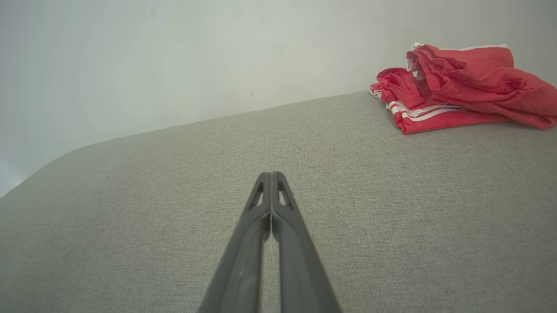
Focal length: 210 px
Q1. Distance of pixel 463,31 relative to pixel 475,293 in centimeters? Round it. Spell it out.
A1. Sixty-four centimetres

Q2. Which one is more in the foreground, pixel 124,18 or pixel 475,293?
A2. Pixel 475,293

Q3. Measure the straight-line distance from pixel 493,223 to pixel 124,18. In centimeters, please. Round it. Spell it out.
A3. Eighty centimetres

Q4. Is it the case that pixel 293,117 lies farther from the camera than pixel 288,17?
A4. No

